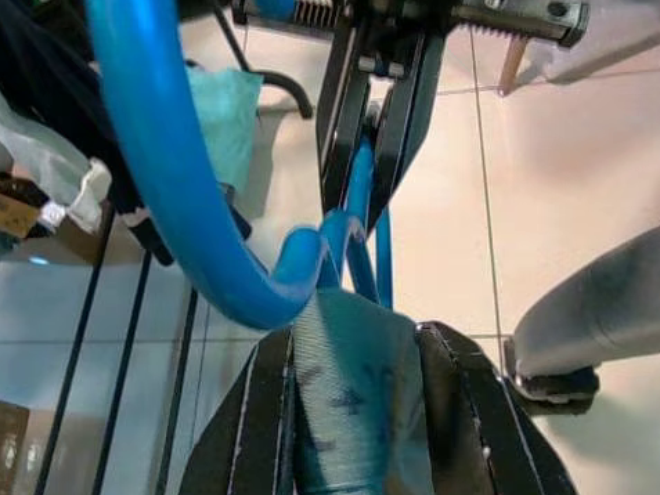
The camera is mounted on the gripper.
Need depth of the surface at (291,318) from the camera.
The depth is 2.7 inches.
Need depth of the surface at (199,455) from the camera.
I'd say 2.8 inches.
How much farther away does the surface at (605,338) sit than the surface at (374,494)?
The surface at (605,338) is farther by 14.5 inches.
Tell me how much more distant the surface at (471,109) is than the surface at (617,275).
Roughly 26.3 inches.
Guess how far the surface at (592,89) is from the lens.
The camera is 41.2 inches from the surface at (592,89).
